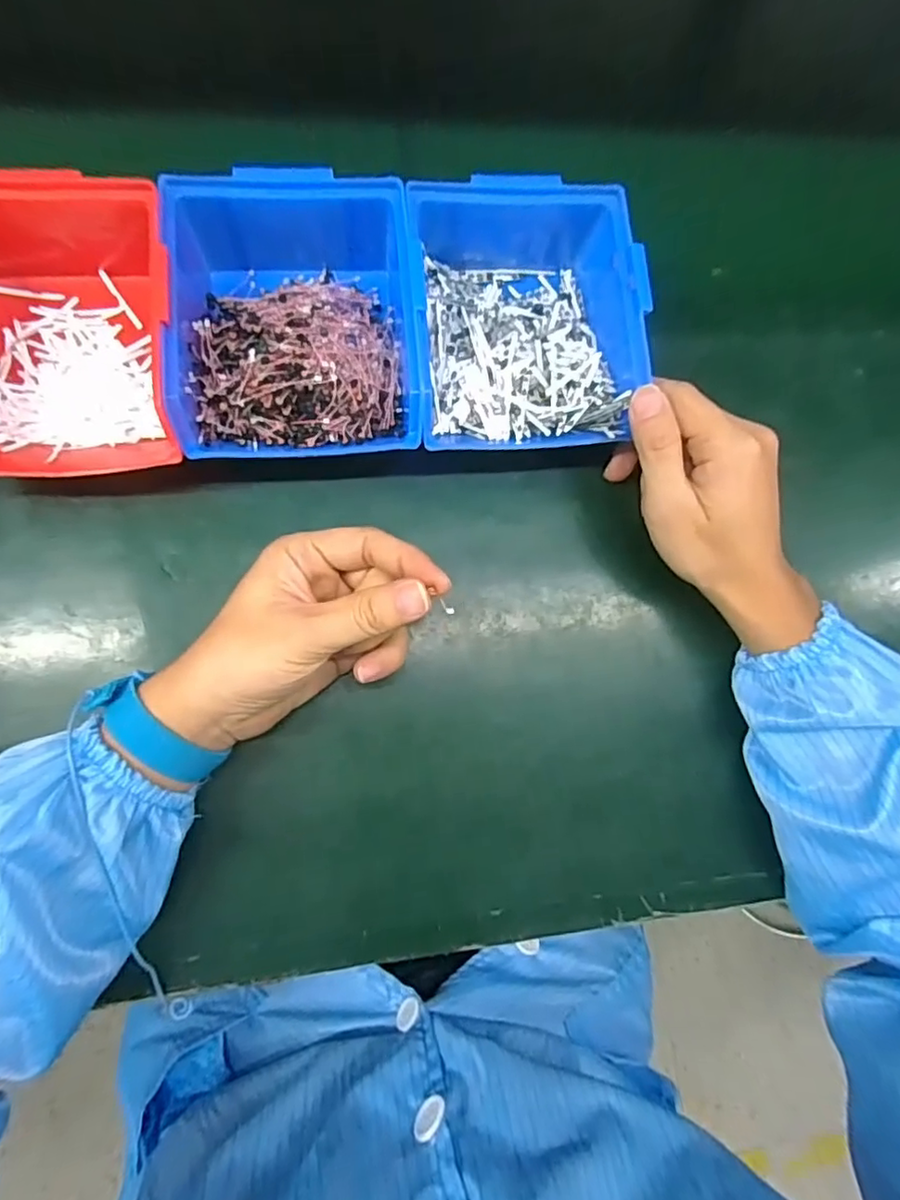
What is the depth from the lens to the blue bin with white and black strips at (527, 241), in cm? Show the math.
Opposite edges: (528, 176), (530, 449)
Actual size across the view: about 15.5 cm
Size in pixels = sqrt((530 - 528)^2 + (449 - 176)^2) = 273 px
Focal length: about 590 px
Depth = focal length * actual size / size in pixels = 590 * 15.5 / 273 = 33.5 cm
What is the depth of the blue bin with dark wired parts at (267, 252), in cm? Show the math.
Opposite edges: (289, 169), (289, 458)
Actual size across the view: about 15.8 cm
Size in pixels = 458 - 169 = 289 px
Depth = focal length * actual size / size in pixels = 590 * 15.8 / 289 = 32.3 cm
